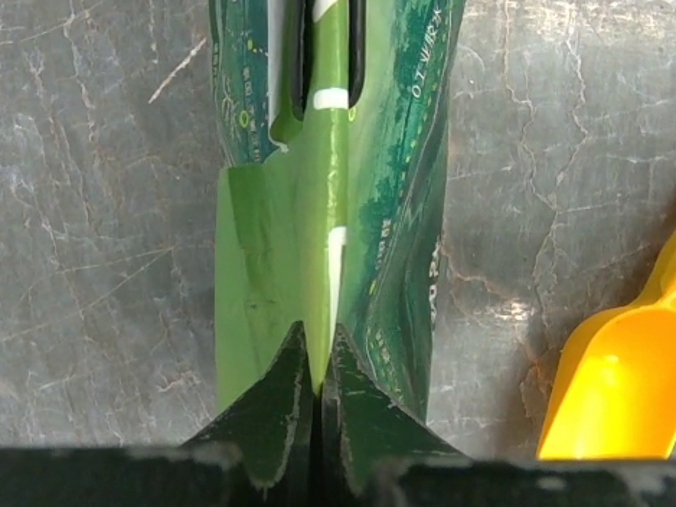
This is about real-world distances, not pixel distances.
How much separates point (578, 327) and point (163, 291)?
0.209 meters

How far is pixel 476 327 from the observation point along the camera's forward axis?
0.322 metres

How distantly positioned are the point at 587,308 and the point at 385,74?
0.217m

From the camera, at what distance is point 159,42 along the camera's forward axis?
0.313m

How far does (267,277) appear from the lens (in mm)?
158

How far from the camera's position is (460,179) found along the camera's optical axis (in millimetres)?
314

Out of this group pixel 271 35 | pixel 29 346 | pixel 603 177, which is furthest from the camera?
pixel 29 346

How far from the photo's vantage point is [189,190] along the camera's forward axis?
321mm

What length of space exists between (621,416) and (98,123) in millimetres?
294

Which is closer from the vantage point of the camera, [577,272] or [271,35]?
[271,35]

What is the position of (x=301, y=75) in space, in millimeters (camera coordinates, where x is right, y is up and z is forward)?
(-7, 34, 120)

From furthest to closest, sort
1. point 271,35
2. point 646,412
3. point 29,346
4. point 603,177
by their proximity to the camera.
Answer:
point 29,346 → point 603,177 → point 646,412 → point 271,35

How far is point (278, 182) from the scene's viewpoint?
14.3 centimetres

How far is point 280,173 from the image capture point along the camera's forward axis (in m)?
0.140

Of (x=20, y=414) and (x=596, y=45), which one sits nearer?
(x=596, y=45)

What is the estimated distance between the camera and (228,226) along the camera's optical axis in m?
0.177

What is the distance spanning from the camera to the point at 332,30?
0.114m

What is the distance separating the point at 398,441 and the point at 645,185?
27.8cm

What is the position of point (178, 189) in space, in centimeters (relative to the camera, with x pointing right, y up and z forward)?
(-8.3, 3.3, 32.1)

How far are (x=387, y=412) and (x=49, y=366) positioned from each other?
294mm

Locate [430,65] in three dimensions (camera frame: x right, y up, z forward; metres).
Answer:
(0.024, 0.050, 0.165)

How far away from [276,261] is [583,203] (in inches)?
8.42
